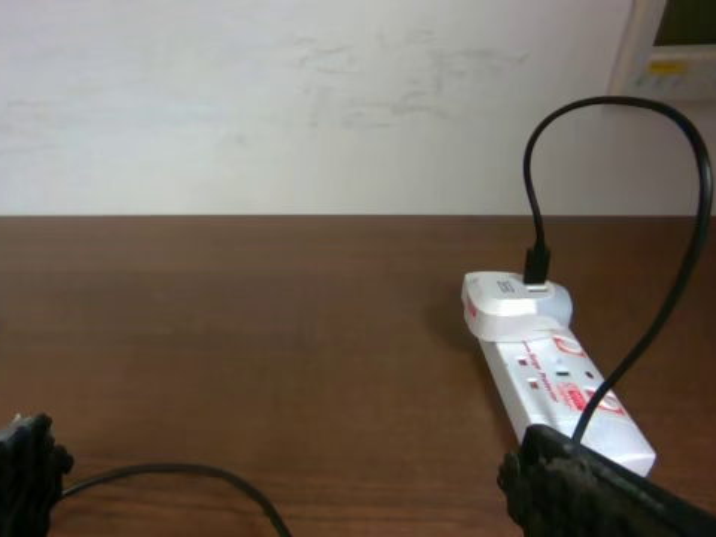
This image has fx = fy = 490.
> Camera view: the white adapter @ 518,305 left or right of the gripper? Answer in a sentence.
I'd say right.
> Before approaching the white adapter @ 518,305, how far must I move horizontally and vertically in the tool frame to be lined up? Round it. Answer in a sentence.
You'd move 16 cm right and 9 cm down.
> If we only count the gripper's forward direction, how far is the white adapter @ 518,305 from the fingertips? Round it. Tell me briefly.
Something like 23 cm.
